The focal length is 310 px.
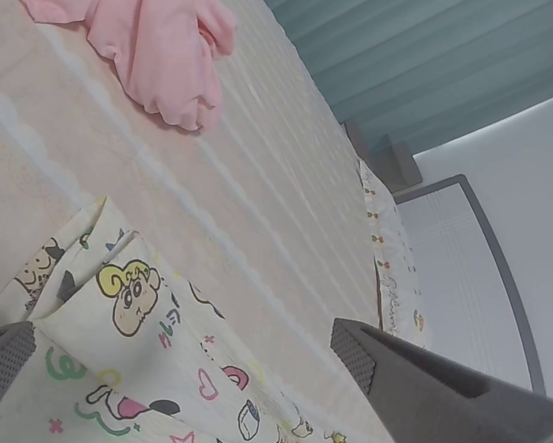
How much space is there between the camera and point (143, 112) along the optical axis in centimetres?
23.8

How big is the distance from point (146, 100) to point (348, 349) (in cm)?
22.2

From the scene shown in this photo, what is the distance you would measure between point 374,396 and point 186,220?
0.20 meters

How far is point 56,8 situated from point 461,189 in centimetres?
170.4

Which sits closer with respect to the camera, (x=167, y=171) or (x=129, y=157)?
(x=129, y=157)

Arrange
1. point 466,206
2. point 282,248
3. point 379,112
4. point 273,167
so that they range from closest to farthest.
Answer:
point 282,248, point 273,167, point 466,206, point 379,112

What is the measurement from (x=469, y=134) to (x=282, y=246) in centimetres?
177.3

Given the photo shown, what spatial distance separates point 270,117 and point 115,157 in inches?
14.93

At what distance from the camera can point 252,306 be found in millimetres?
311

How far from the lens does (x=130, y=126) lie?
0.719 ft

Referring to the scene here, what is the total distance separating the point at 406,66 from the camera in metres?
1.45

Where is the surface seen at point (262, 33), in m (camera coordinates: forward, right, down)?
(0.739, -0.015, -0.485)

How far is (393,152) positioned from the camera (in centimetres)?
177.4

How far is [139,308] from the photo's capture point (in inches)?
6.32

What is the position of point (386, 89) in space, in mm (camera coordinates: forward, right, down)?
(1558, 597, -647)

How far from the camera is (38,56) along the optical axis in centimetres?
15.0

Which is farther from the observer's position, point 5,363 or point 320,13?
point 320,13

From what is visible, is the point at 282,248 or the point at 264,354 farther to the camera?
the point at 282,248

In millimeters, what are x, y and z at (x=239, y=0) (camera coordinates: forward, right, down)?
(675, -63, -552)

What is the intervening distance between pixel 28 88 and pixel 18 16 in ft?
0.21

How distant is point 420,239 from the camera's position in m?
1.42

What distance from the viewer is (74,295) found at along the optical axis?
11.9cm

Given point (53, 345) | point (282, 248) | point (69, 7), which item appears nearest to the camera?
point (53, 345)
